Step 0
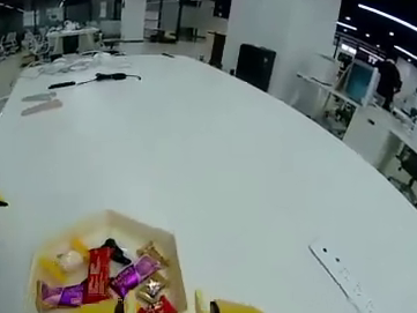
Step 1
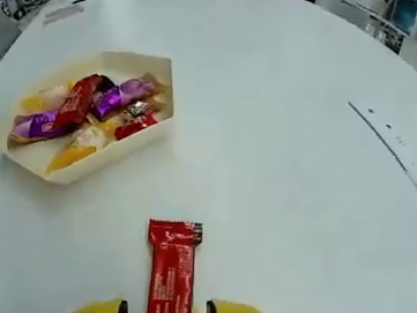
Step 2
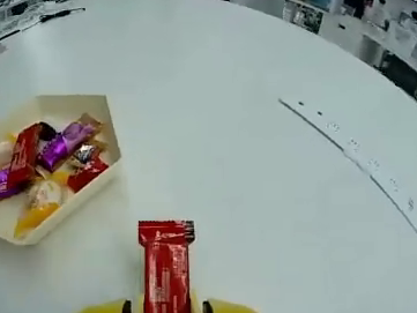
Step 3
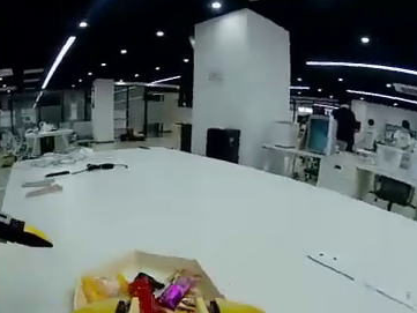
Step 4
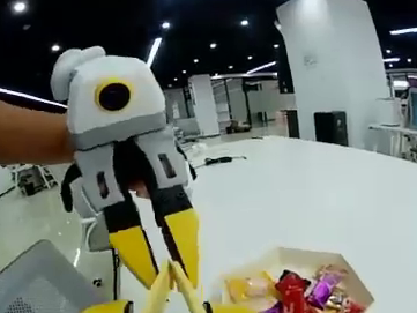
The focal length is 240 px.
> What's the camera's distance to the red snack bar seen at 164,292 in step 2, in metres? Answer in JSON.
{"estimate_m": 0.121}
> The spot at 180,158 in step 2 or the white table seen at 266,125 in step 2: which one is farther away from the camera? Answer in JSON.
{"estimate": "white table seen at 266,125 in step 2"}
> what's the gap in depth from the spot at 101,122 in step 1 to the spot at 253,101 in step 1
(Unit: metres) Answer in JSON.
{"estimate_m": 0.060}
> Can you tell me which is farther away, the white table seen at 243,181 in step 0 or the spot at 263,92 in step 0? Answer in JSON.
{"estimate": "spot at 263,92 in step 0"}
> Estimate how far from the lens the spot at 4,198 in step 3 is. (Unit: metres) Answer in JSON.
{"estimate_m": 0.625}
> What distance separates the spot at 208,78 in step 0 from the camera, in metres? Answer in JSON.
{"estimate_m": 1.260}
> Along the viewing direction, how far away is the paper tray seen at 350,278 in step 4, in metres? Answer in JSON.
{"estimate_m": 0.276}
